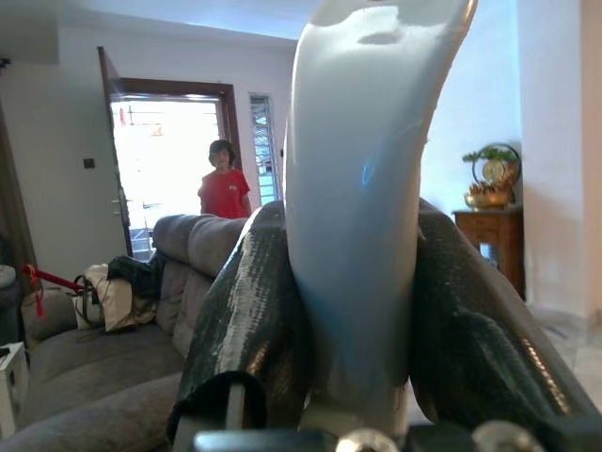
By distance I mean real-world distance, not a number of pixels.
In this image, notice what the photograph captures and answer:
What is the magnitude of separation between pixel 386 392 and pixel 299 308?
2.4 centimetres

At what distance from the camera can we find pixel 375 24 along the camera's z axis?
0.199ft

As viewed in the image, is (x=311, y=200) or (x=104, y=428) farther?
(x=104, y=428)

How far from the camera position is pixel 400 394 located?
70 millimetres

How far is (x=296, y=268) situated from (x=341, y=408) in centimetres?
2.8

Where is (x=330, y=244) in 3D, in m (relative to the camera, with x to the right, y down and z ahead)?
(0.005, 0.003, 0.058)

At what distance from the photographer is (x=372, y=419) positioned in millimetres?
70

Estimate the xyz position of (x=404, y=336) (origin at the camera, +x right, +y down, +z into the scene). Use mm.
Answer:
(18, 19, 64)

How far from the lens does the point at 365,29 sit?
61 mm

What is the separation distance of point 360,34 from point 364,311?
44mm

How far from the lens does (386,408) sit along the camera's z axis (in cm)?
6.9

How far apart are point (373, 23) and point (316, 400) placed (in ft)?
0.214

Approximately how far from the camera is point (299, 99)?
0.200ft

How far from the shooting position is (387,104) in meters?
0.058

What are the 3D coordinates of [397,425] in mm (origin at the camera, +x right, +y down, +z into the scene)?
(18, 38, 71)

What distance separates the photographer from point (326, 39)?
62 mm

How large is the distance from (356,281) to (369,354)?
0.047ft

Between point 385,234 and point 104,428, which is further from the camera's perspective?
point 104,428

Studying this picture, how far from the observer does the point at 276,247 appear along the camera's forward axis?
0.207ft

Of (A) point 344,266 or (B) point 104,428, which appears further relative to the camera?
(B) point 104,428
